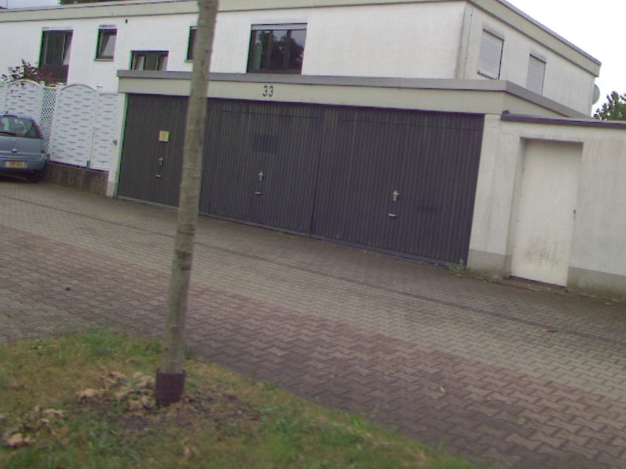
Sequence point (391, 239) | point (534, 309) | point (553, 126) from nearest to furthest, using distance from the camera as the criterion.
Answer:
point (534, 309) → point (553, 126) → point (391, 239)

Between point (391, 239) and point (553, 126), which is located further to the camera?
point (391, 239)

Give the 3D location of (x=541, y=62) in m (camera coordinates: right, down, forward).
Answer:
(7.37, -5.32, 20.78)

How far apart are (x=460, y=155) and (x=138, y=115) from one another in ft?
27.6

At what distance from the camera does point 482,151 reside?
983cm

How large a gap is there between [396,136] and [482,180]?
6.04ft

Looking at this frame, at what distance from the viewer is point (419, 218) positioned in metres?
10.7

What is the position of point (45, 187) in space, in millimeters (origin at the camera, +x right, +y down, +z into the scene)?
(-6232, -1123, 17374)

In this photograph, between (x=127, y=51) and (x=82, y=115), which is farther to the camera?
(x=127, y=51)

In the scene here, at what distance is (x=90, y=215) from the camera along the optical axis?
41.9 feet

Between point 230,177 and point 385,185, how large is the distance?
3819 mm

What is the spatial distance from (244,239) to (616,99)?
37786 millimetres

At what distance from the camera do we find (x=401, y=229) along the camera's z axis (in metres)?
10.9

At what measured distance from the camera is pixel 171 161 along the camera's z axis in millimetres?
15008

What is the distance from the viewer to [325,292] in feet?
25.3

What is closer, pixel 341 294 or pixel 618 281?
pixel 341 294

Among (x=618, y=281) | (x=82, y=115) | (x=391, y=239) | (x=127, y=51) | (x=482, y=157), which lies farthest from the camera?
(x=127, y=51)

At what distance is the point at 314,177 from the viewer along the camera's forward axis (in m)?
12.3

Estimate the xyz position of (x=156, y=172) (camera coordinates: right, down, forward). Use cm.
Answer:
(-331, -132, 1537)

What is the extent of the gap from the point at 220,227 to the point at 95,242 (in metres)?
3.28

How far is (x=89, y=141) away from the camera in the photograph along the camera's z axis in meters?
17.4

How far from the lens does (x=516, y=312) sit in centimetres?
736

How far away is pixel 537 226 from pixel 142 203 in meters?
9.24
